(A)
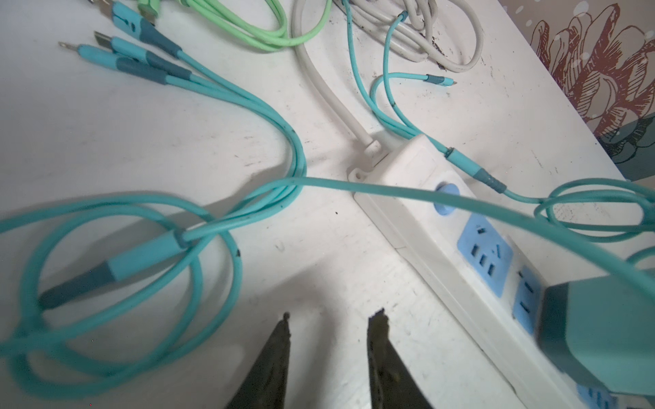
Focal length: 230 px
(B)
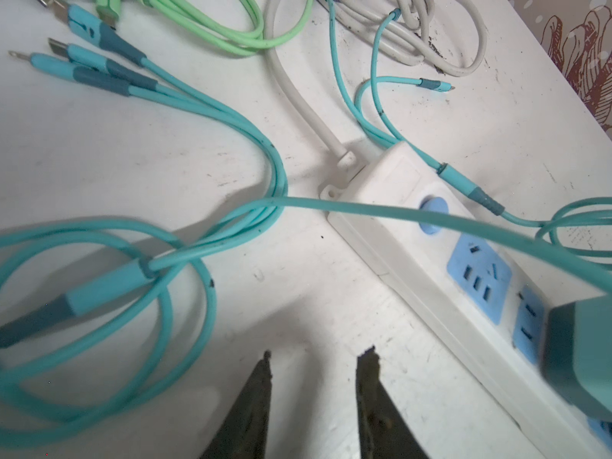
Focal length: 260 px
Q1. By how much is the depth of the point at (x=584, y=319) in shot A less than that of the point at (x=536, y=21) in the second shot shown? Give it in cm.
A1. 30.9 cm.

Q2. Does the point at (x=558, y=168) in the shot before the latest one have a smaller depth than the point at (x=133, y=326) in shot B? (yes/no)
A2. No.

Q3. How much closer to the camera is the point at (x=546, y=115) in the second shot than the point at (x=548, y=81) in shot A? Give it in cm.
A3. 7.2 cm.

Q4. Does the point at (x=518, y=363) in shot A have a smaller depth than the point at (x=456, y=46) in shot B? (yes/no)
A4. Yes.

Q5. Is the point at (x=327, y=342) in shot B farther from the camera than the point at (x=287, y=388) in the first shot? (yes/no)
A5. Yes.

